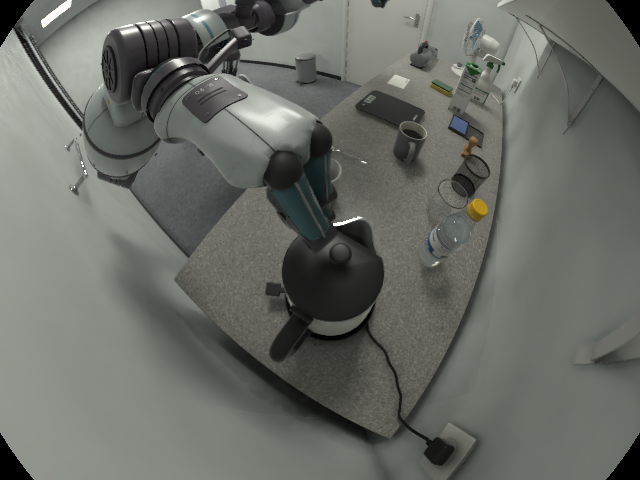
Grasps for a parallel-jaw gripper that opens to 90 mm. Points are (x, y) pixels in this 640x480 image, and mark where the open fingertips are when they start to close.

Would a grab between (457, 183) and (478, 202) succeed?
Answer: No

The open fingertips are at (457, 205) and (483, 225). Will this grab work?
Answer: Yes

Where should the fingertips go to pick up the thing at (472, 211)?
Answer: [[459, 204], [480, 229]]

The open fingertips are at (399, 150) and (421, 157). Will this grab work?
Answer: Yes

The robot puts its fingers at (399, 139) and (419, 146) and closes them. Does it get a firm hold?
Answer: No

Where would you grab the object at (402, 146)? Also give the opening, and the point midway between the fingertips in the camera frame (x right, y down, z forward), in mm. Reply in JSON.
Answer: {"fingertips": [[393, 137], [424, 149]], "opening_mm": 89, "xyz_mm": [238, -259, 531]}

